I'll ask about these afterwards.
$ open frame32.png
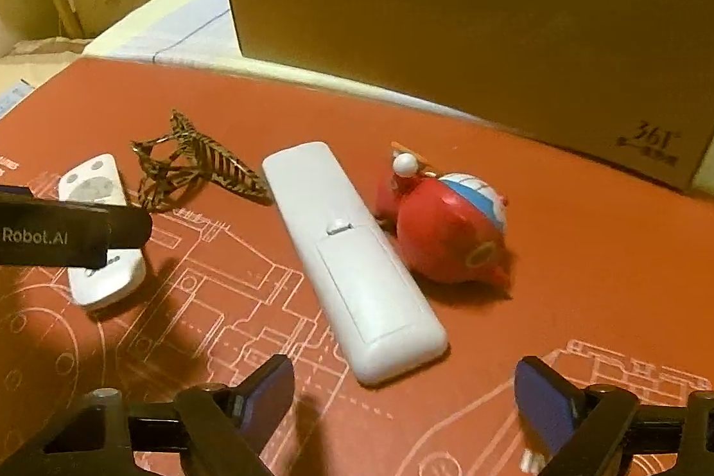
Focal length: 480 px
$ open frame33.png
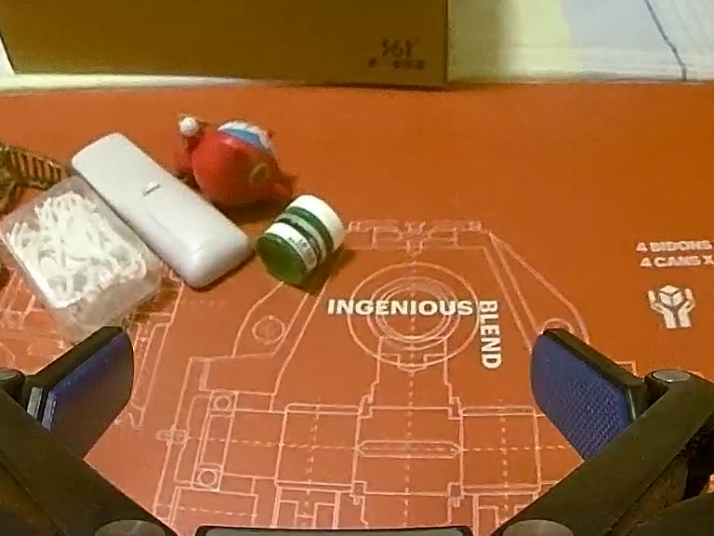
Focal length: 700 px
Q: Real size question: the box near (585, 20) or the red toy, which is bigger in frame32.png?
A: box
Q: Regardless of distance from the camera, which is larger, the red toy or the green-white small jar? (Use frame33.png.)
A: red toy
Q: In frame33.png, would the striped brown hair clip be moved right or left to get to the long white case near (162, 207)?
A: right
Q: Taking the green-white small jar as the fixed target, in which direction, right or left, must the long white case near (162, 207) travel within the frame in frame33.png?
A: right
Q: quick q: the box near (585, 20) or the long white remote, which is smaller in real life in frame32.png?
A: long white remote
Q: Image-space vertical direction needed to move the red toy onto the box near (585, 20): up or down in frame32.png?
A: up
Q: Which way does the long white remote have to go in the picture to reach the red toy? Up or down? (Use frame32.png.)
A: up
